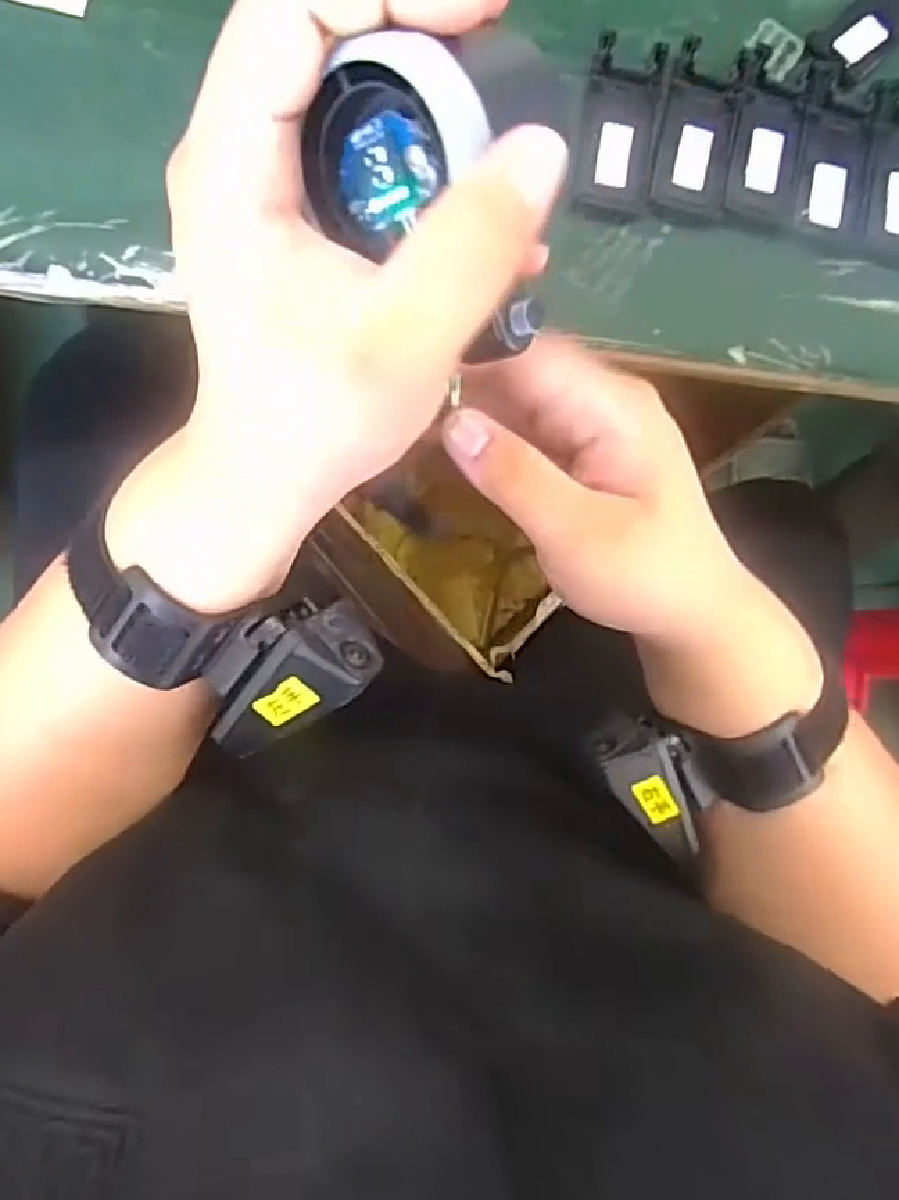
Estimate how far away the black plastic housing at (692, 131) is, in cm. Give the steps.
Edges: (699, 40), (676, 221)
True span ~ 9.8 cm
Span in pixels = sqrt((699 - 676)**2 + (221 - 40)**2) = 182 px
Focal length ~ 810 px
Distance from the camera = focal length * true span / span in pixels = 810 * 9.8 / 182 = 43.6 cm
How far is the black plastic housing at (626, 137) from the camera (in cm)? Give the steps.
Edges: (614, 31), (586, 213)
True span ~ 9.8 cm
Span in pixels = sqrt((614 - 586)**2 + (213 - 31)**2) = 184 px
Distance from the camera = focal length * true span / span in pixels = 810 * 9.8 / 184 = 43.1 cm
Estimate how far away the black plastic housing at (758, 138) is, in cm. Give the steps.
Edges: (768, 54), (752, 224)
True span ~ 9.2 cm
Span in pixels = sqrt((768 - 752)**2 + (224 - 54)**2) = 171 px
Distance from the camera = focal length * true span / span in pixels = 810 * 9.2 / 171 = 43.6 cm
